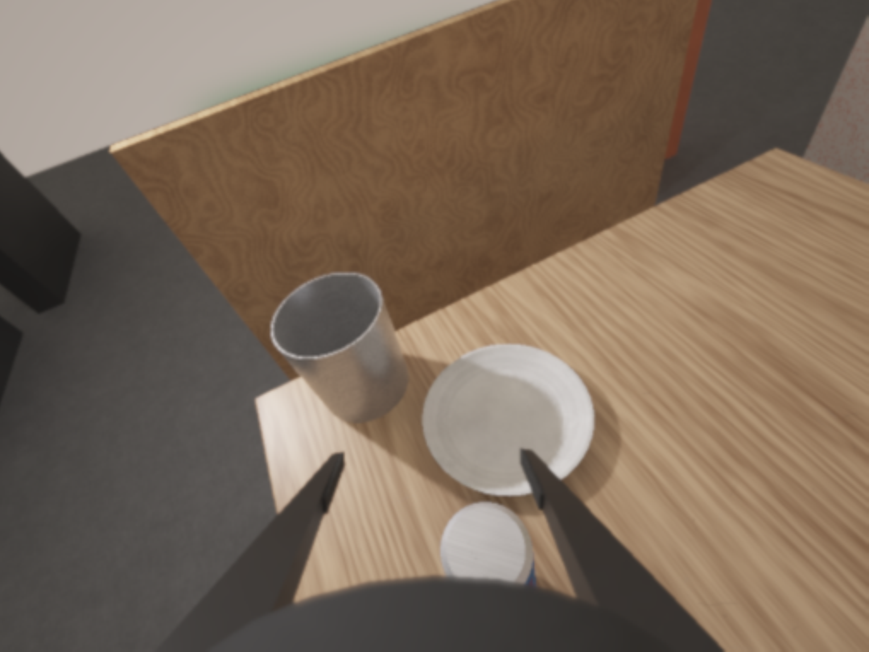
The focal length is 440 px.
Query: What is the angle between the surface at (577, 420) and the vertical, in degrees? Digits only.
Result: 63
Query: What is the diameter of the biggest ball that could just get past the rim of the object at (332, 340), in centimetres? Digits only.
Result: 10.7
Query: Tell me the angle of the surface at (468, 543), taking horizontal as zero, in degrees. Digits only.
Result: 0
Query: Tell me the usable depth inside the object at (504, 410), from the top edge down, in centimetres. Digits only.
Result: 1.3
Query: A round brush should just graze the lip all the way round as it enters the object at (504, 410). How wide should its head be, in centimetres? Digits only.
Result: 16.1
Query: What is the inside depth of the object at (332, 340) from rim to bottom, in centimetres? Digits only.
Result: 11.8
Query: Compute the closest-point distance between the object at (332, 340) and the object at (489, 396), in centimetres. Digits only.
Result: 3.3
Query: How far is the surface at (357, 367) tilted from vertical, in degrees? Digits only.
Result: 1
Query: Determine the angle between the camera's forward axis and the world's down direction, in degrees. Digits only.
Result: 42
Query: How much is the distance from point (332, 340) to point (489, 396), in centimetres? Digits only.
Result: 19.4
